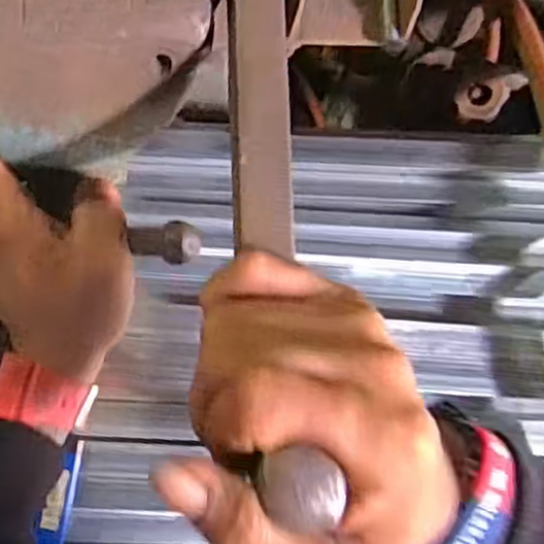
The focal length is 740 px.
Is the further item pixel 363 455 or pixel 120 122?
pixel 120 122

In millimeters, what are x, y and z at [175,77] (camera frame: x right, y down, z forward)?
(-39, -79, 292)

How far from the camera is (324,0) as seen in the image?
484mm

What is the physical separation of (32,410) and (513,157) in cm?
45.0

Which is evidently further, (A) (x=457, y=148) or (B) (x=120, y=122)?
(A) (x=457, y=148)

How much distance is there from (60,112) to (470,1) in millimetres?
539

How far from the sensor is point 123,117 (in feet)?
0.998

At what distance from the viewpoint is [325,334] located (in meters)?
0.240

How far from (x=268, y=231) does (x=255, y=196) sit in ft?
0.045

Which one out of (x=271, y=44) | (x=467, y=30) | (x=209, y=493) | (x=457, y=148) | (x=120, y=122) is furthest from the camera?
(x=467, y=30)

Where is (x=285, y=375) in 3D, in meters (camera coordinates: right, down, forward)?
(0.003, 0.029, 0.216)

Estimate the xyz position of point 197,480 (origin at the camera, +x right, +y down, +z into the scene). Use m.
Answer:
(-0.022, 0.060, 0.215)

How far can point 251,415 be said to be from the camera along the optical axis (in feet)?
0.699

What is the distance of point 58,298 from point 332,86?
74.4cm

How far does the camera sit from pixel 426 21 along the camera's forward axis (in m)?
0.728

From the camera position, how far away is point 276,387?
0.698 ft

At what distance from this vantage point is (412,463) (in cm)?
21.8

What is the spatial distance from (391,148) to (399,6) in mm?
126

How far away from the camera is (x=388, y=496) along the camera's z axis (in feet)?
0.725

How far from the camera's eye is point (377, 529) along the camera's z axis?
0.227 m

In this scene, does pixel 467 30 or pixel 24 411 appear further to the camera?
pixel 467 30

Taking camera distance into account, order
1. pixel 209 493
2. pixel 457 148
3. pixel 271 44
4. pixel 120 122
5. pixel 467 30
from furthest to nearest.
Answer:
pixel 467 30 → pixel 457 148 → pixel 120 122 → pixel 271 44 → pixel 209 493

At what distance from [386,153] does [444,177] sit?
0.161 ft
